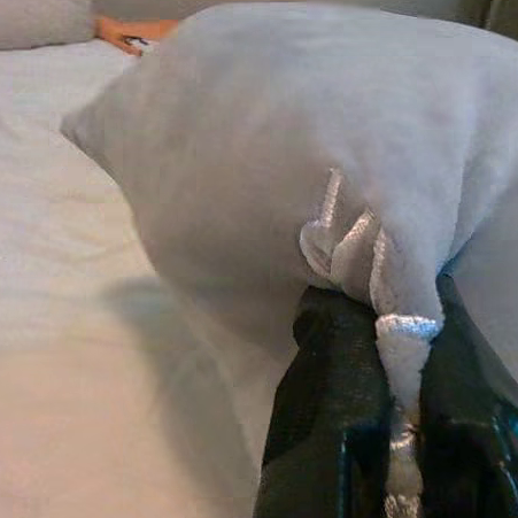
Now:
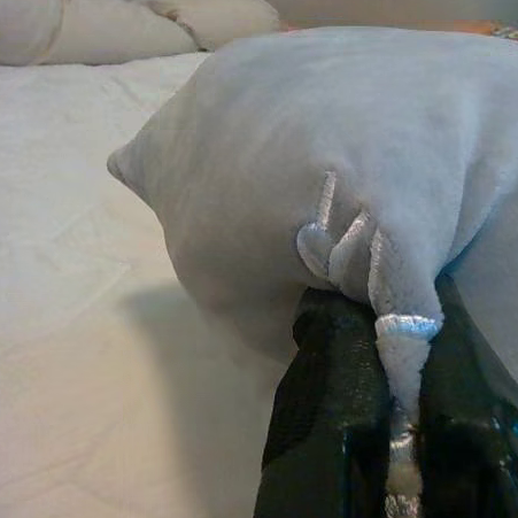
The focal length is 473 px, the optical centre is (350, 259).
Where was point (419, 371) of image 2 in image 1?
on the gripper
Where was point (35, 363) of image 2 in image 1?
out of view
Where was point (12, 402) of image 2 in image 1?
out of view
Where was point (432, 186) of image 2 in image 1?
moved
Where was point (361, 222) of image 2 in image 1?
moved
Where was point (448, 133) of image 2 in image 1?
moved
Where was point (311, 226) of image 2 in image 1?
moved
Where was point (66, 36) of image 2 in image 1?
out of view
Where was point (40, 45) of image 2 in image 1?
out of view
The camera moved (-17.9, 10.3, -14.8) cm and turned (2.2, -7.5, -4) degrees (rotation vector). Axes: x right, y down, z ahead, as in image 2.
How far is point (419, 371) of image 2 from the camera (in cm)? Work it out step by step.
In image 1: it moves with the camera, so can't triangulate
Depth ≈ 6.5 cm
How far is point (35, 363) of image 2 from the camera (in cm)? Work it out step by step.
In image 1: out of view, so can't triangulate
Depth ≈ 31.2 cm
